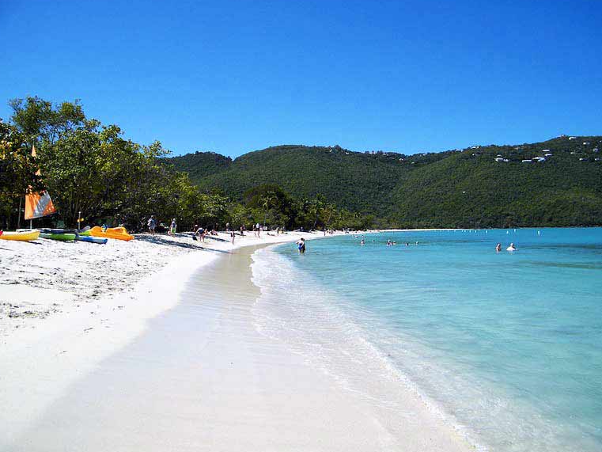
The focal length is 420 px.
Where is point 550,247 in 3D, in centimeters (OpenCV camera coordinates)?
(2633, 226, 4435)

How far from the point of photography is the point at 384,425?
3.53 metres

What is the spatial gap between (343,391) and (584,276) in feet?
59.6

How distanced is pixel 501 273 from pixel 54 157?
24050 millimetres

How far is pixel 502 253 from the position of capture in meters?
34.4

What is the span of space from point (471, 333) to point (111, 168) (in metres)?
23.3

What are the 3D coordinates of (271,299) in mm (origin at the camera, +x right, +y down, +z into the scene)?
(-699, 1763, 10120)

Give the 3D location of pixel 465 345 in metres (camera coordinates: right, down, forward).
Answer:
(2.55, 1.85, 6.54)

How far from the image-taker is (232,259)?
22.8 metres

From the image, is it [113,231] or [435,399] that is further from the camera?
[113,231]

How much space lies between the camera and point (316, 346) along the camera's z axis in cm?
611

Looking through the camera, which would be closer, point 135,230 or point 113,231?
point 113,231

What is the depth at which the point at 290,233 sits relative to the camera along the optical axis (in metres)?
77.8

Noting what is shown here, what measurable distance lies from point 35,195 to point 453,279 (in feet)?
57.6

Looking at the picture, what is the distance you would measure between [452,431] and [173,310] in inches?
211

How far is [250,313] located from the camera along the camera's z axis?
26.4 feet

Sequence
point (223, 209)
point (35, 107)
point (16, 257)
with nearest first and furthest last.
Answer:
point (16, 257), point (35, 107), point (223, 209)

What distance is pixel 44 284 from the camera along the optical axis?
8.07 metres

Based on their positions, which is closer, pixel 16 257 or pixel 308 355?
pixel 308 355

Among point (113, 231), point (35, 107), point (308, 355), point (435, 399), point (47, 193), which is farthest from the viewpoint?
point (35, 107)

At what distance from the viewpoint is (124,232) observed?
923 inches

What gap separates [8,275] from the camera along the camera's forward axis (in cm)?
810

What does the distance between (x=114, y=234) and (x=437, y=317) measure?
18.5 m
